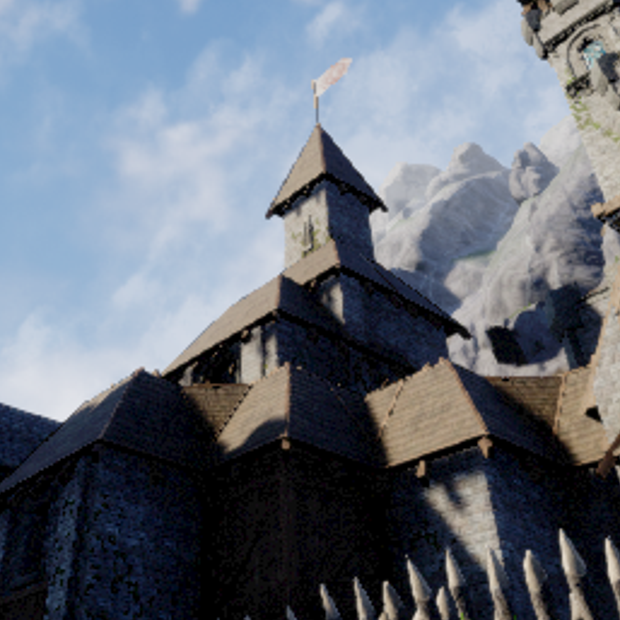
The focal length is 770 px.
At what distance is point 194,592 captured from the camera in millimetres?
18986

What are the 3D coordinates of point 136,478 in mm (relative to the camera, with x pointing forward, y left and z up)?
(18937, 4260, -3897)

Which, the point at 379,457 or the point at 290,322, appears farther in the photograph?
the point at 290,322

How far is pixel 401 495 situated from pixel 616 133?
33.9m

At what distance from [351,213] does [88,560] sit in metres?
23.0

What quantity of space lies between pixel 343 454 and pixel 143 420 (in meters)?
5.03

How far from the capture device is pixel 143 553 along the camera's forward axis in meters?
18.4

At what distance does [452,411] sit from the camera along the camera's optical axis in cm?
1973

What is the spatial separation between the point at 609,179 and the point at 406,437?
31188mm

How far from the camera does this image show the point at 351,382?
2666 cm

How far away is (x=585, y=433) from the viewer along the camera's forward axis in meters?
20.4

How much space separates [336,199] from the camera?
36744 millimetres

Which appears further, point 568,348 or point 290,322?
point 568,348

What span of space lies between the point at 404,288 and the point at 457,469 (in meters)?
14.4

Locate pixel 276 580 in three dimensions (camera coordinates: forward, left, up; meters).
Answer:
(17.43, 0.88, -5.45)

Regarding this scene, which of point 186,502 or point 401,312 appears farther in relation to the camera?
point 401,312

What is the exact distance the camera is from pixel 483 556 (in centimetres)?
1781

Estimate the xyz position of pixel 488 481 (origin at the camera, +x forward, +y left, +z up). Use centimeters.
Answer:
(1832, -362, -346)

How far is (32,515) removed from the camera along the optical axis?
67.0 feet

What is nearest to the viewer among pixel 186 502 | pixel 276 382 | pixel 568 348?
pixel 186 502

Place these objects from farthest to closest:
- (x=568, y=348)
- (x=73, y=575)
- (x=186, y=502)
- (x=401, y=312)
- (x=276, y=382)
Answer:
(x=568, y=348) → (x=401, y=312) → (x=276, y=382) → (x=186, y=502) → (x=73, y=575)

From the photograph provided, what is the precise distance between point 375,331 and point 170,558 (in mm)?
12745

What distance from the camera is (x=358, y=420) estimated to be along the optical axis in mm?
21828
